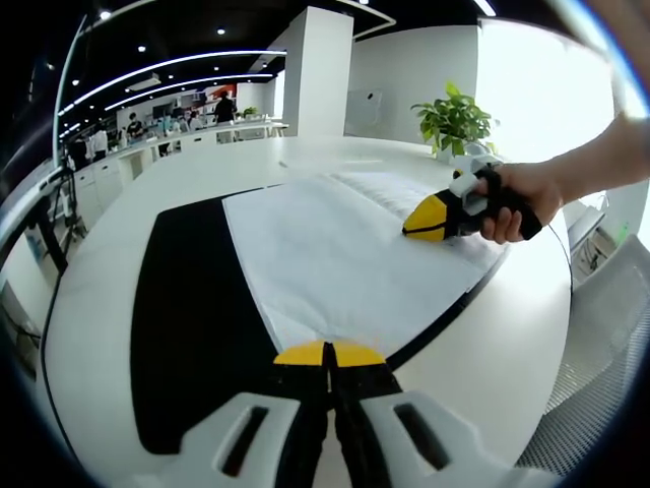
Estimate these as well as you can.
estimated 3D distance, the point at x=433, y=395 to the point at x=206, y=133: 246.6 cm
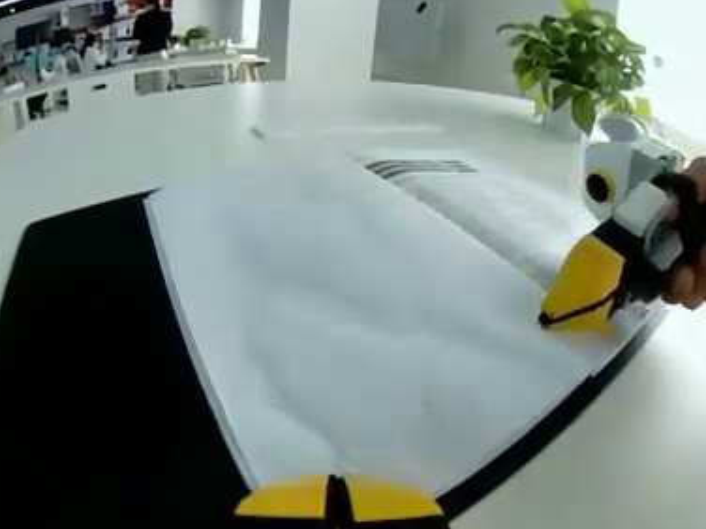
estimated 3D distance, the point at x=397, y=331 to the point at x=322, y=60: 297.7 cm
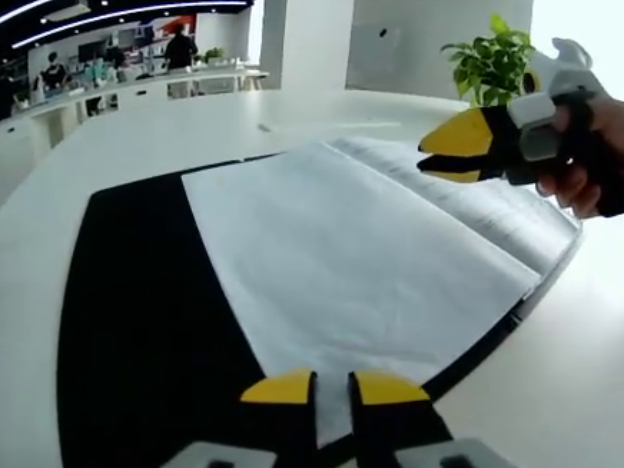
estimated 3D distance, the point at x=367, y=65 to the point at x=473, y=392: 373.3 cm
